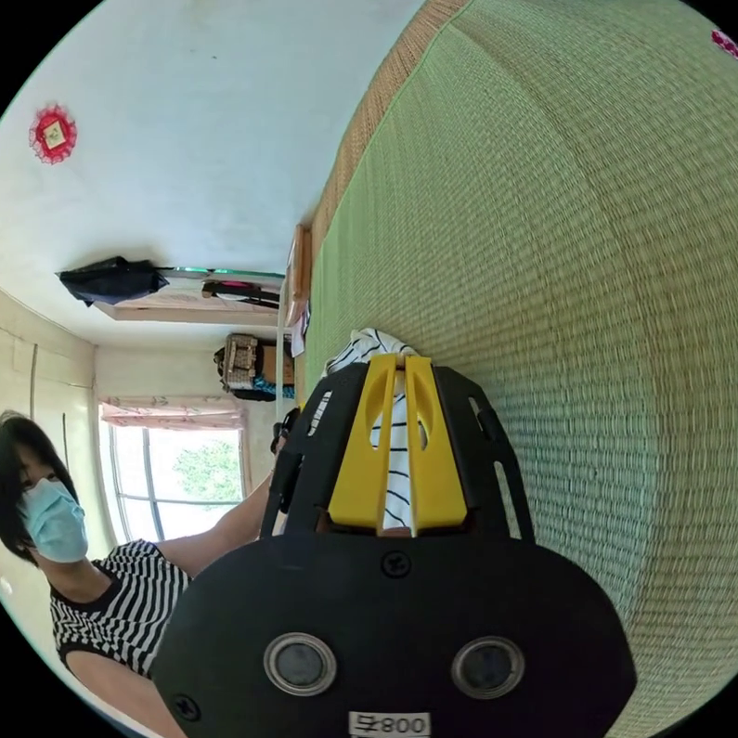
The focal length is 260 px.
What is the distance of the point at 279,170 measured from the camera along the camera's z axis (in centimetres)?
70.9

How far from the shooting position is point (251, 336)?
8.136ft

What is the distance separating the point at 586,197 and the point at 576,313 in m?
0.065

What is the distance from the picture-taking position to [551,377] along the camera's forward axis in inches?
4.52

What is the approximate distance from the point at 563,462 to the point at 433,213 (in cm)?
23.6

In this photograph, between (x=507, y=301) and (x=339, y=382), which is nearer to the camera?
(x=339, y=382)

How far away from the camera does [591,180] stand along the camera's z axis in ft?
0.261

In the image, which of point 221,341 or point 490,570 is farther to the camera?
point 221,341

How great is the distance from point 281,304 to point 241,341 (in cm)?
142.0

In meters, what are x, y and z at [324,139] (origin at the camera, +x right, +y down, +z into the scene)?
(-0.159, -0.694, 0.606)

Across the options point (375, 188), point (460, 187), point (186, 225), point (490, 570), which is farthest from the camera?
point (186, 225)

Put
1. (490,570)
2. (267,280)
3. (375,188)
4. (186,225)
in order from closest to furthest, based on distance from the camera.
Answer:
(490,570) < (375,188) < (186,225) < (267,280)

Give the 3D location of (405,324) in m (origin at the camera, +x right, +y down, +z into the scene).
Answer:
(0.038, -0.047, 0.270)

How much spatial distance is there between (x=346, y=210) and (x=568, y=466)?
0.594 metres

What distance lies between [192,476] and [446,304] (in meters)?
3.828

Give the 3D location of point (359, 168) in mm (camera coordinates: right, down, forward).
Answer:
(-30, -413, 445)

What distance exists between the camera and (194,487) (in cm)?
282.6

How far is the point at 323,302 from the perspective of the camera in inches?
27.60

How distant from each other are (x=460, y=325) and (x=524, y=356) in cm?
6.4

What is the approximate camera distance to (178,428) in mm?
2695

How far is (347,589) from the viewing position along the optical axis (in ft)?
0.136

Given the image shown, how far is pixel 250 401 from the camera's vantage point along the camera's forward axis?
10.000 feet
